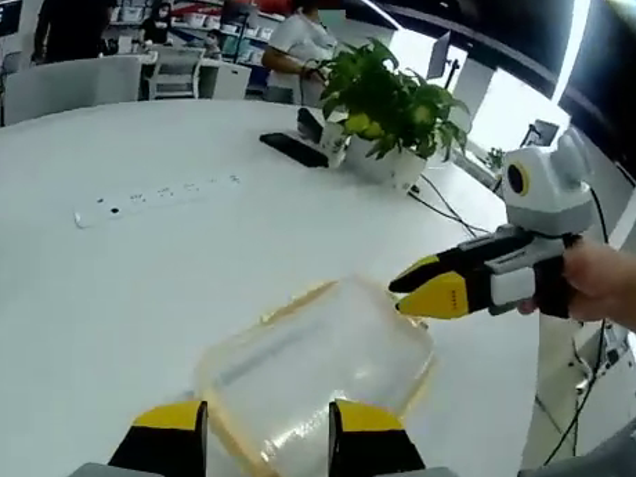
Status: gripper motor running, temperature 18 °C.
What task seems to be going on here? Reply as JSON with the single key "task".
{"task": "handling a clear rectangular item on a table with two grippers"}
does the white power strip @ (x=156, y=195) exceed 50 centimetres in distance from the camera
Nope
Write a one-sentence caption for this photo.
Yellow-tipped grippers work over a round white table in a busy indoor space.
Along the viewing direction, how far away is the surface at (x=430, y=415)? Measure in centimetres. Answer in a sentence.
From the lens, the surface at (x=430, y=415) is about 23.8 centimetres away.
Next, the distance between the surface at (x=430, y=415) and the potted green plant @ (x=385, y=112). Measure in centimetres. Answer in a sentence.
The surface at (x=430, y=415) and the potted green plant @ (x=385, y=112) sit about 56.1 centimetres from each other.
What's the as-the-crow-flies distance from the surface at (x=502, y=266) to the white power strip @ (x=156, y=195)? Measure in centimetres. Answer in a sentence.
The distance separating the surface at (x=502, y=266) and the white power strip @ (x=156, y=195) is roughly 40.1 centimetres.
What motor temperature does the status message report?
18 °C
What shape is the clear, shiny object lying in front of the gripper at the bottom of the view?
A rectangle with rounded corners
